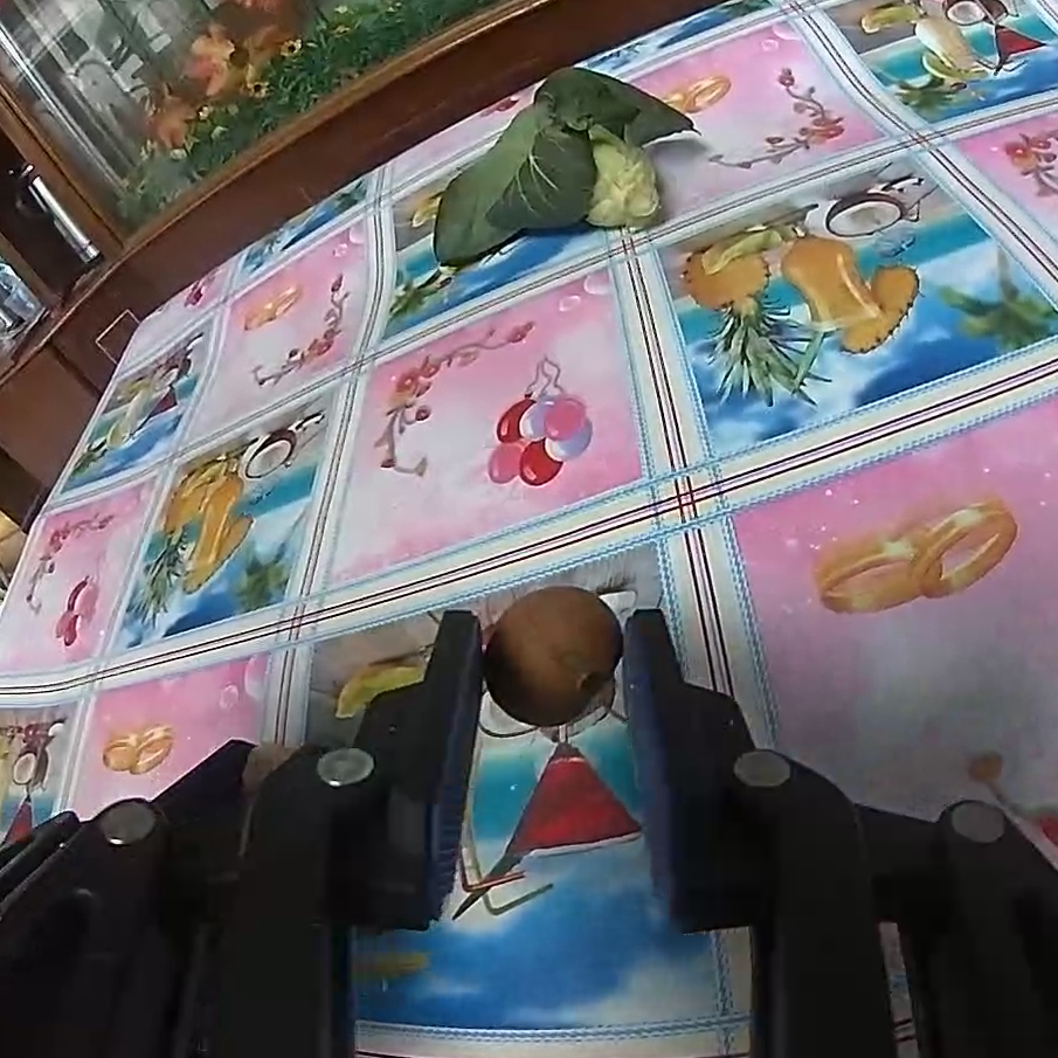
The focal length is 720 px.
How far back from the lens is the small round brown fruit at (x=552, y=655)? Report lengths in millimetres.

119 millimetres

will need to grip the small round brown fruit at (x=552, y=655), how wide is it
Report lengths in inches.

1 inch

